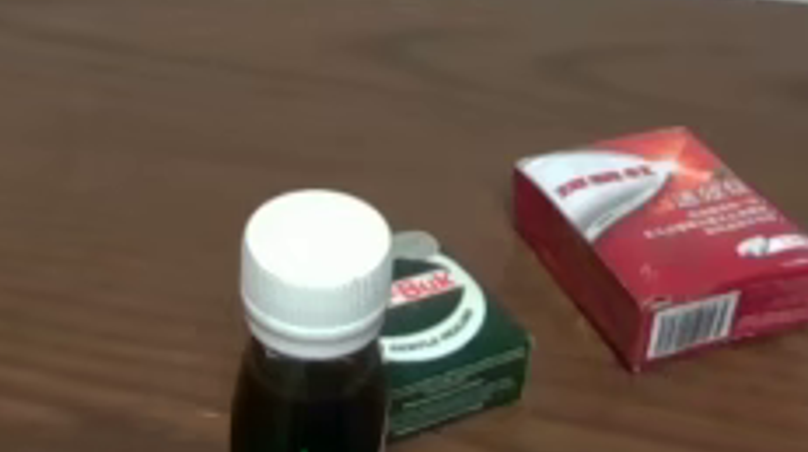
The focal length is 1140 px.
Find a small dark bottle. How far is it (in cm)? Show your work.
Position in the image: (313, 250)
Endpoints: (232, 429), (382, 432)
Size in the image = √((382 − 232)² + (432 − 429)²) = 150 px
True size ≈ 3.0 cm
Depth = focal length × true size / size in the image = 1140 × 3.0 / 150 = 22.8 cm
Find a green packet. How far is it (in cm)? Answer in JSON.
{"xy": [452, 338], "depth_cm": 32.4}
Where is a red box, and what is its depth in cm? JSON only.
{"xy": [694, 275], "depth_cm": 34.9}
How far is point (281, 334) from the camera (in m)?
0.215
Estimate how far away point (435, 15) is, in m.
0.565
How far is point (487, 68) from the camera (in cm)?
52.4
